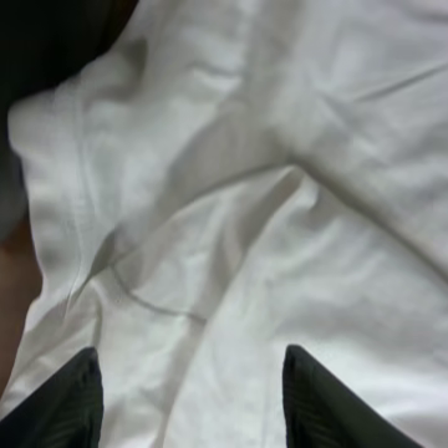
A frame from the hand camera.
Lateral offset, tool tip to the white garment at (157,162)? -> That's 1.2 cm left.
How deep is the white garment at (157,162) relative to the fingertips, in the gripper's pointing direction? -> Estimated 6.1 cm.
